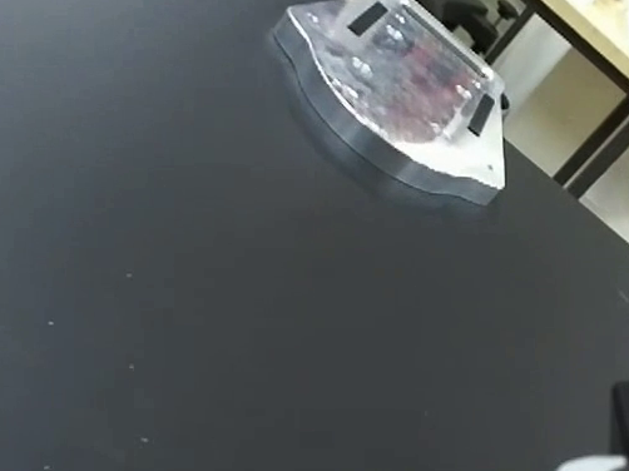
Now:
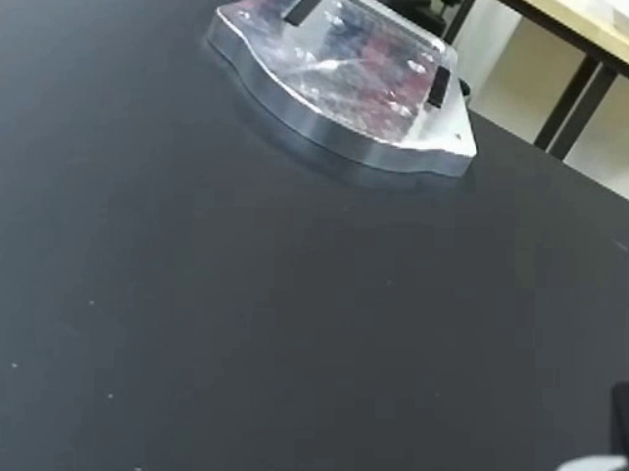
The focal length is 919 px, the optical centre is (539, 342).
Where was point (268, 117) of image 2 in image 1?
[317, 119]
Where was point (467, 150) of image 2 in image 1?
[496, 183]
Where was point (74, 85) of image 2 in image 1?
[144, 62]
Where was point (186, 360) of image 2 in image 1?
[203, 343]
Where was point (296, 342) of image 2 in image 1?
[305, 342]
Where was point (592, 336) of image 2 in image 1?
[579, 380]
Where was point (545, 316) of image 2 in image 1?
[539, 353]
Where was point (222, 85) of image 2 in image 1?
[279, 82]
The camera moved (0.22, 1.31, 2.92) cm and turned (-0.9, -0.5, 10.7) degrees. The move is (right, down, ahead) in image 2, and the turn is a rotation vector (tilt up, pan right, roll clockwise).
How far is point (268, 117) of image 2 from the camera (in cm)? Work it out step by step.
Same point in image 1: (317, 119)
Lens distortion: small
With the camera's turn undone = (317, 119) rotated by (0.9, 0.5, -10.7) degrees = (286, 149)
Shift in y = 149 - 117 = 32 px
Pixels from centre = 149 - 342 = -193 px
Depth = (focal length * move down - pixels from centre * move ahead) / shift = (919 * 1.31 - (-193) * 2.92) / 32 = (1203.89 - (-563.56)) / 32 = 1767.45 / 32 = 55.2 cm
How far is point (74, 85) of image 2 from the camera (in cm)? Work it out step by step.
Same point in image 1: (144, 62)
Lens distortion: small
With the camera's turn undone = (144, 62) rotated by (0.9, 0.5, -10.7) degrees = (105, 125)
Shift in y = 125 - 85 = 40 px
Pixels from centre = 125 - 342 = -217 px
Depth = (focal length * move down - pixels from centre * move ahead) / shift = (919 * 1.31 - (-217) * 2.92) / 40 = (1203.89 - (-633.64)) / 40 = 1837.53 / 40 = 45.9 cm
